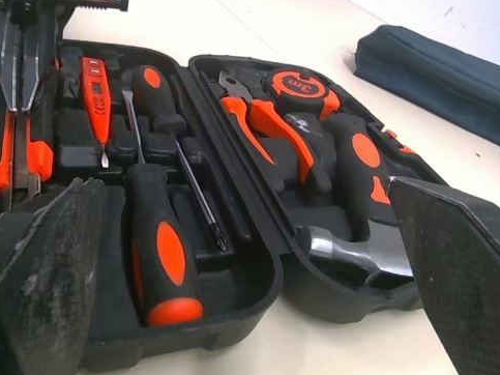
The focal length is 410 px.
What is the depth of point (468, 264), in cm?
6.9
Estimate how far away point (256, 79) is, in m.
0.353
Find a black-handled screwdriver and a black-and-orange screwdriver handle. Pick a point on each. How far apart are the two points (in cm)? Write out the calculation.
Black-handled screwdriver: at (150, 85), depth: about 28.7 cm
Black-and-orange screwdriver handle: at (164, 265), depth: about 16.4 cm
Difference across the image: about 9.6 cm
Depth difference = 28.7 - 16.4 = 12.3 cm
Distance = sqrt(difference across the image^2 + depth difference^2) = sqrt(9.6^2 + 12.3^2) = 15.6 cm
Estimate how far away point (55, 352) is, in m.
0.065
